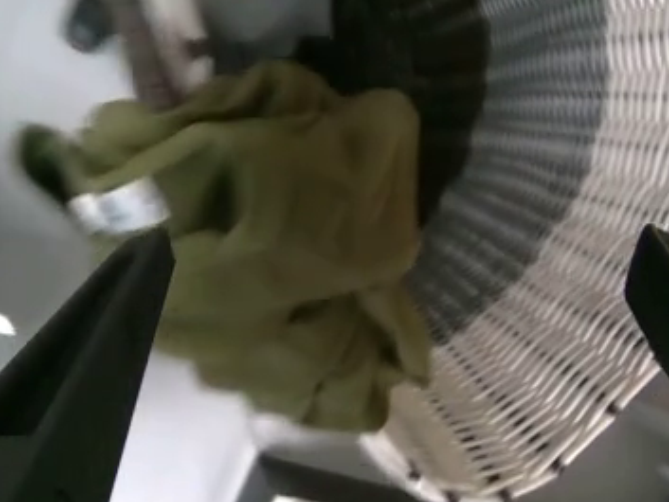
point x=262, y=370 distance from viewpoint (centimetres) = 25
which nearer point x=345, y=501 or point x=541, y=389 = point x=541, y=389
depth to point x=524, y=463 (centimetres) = 35
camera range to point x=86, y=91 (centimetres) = 63
